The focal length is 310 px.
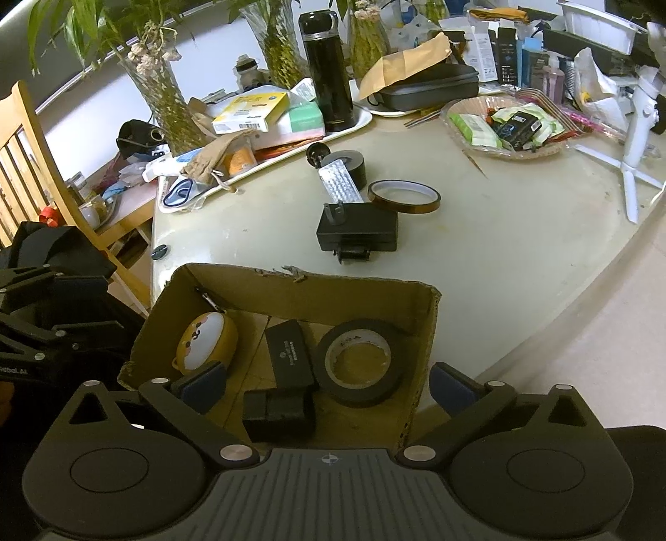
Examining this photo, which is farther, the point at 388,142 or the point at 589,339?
the point at 388,142

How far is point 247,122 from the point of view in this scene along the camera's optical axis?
45.3 cm

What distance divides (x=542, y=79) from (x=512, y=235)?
1.677 ft

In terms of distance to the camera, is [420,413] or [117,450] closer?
[117,450]

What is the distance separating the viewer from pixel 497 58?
1.670 ft

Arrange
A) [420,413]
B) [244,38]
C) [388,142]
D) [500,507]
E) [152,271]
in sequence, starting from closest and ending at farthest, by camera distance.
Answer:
[500,507]
[420,413]
[152,271]
[388,142]
[244,38]

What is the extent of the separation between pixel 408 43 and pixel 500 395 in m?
0.824

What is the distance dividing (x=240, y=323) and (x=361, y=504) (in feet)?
0.911

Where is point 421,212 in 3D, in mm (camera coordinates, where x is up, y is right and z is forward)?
(83, 100, 324)

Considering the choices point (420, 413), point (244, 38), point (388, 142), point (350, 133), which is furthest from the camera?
point (244, 38)

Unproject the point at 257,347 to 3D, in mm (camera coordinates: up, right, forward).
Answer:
(-55, -68, 285)

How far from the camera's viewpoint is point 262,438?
219mm

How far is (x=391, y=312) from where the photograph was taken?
23.7 cm

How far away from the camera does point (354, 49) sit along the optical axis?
1.911 feet

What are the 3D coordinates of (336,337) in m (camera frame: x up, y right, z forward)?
(-0.040, 0.006, 0.254)

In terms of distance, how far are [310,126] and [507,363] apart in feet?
1.548

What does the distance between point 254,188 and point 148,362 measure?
326 millimetres

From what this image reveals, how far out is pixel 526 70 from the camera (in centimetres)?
47.4

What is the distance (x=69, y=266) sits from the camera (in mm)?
476

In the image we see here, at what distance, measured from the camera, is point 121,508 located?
3.2 centimetres

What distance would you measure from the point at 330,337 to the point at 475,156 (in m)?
0.364

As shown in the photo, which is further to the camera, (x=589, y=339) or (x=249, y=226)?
(x=249, y=226)

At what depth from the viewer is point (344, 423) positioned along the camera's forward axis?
22.6 centimetres
